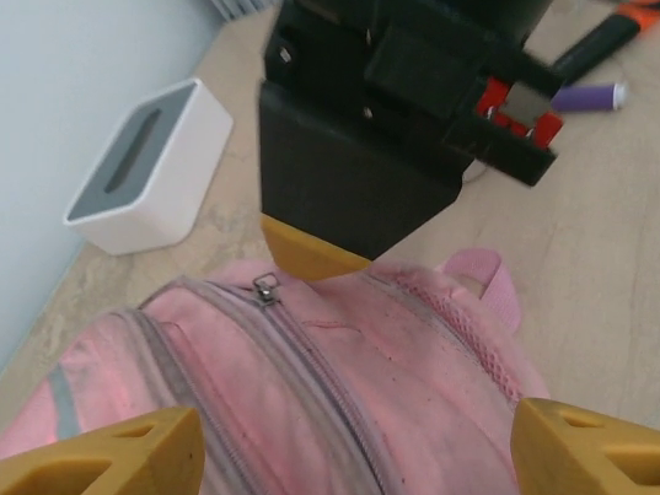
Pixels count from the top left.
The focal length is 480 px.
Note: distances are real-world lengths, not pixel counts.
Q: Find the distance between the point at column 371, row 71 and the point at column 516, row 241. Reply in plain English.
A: Looks like 222 millimeters.
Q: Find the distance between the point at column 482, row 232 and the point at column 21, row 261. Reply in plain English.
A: Looks like 544 millimeters.
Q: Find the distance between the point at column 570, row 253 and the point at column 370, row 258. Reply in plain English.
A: Looks like 179 millimeters.
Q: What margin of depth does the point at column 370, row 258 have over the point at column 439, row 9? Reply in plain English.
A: Just about 49 millimeters.
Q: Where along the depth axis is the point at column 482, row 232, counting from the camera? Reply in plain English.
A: 308 millimeters from the camera.
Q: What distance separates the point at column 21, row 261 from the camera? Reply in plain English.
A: 586 millimeters, roughly.
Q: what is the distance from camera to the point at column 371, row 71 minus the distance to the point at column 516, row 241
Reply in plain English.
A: Roughly -192 millimeters.
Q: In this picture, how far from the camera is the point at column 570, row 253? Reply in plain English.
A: 269 millimeters from the camera.
